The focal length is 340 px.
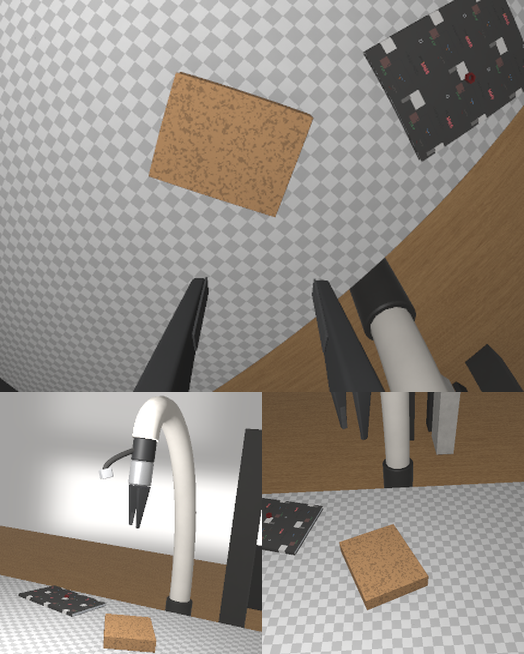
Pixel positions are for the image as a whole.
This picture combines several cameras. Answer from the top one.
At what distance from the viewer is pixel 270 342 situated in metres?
0.53

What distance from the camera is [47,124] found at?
401mm

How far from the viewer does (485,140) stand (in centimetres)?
40.9

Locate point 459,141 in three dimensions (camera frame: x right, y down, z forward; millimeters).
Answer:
(271, -71, 411)

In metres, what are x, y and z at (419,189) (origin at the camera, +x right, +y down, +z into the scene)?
(0.215, -0.008, 0.435)

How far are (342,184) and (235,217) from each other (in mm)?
146

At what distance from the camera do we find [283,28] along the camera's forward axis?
36.3 cm

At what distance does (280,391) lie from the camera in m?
1.50

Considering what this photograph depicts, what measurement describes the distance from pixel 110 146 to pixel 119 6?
18.0 cm

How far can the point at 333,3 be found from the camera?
35.1 centimetres

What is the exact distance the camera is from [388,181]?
431mm

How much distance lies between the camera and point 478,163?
1080 millimetres
